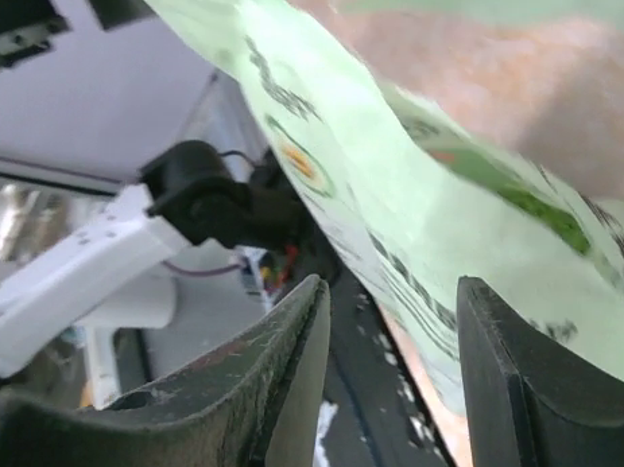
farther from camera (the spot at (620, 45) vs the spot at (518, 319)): spot at (620, 45)
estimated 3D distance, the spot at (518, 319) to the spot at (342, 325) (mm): 439
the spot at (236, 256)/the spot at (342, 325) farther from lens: spot at (236, 256)
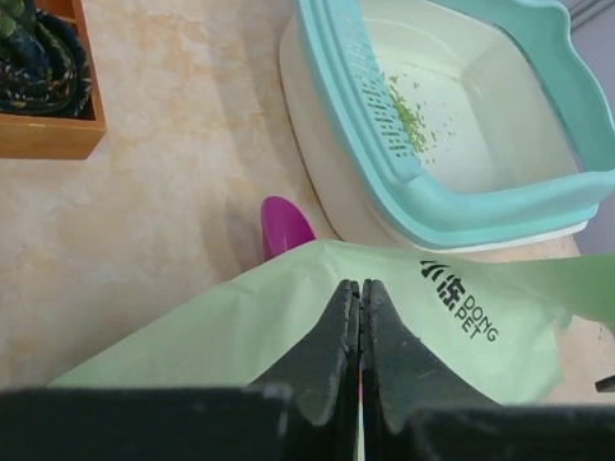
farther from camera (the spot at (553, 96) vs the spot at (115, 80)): spot at (553, 96)
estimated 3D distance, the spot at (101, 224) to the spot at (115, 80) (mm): 133
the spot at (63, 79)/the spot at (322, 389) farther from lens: spot at (63, 79)
